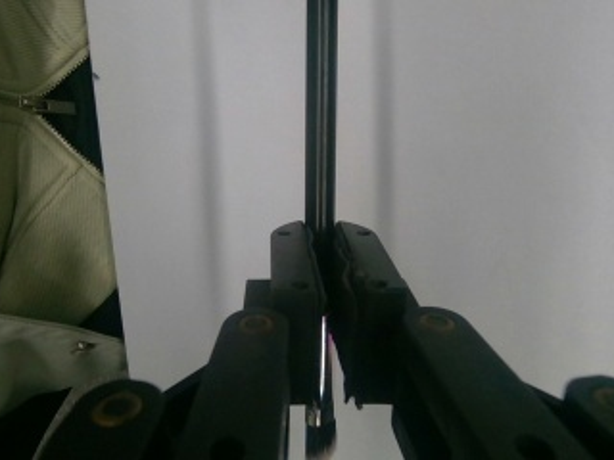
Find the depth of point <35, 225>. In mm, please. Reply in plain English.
Point <35, 225> sits 255mm from the camera.

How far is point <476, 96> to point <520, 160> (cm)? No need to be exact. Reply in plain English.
The Euclidean distance from point <476, 96> to point <520, 160> measures 4cm.

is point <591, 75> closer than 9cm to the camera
no

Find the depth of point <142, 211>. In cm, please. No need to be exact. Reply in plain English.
In camera coordinates, point <142, 211> has a depth of 20cm.

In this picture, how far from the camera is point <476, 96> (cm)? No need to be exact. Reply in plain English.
Point <476, 96> sits 20cm from the camera.

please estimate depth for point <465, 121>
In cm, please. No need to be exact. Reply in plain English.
The range from the camera to point <465, 121> is 20cm.

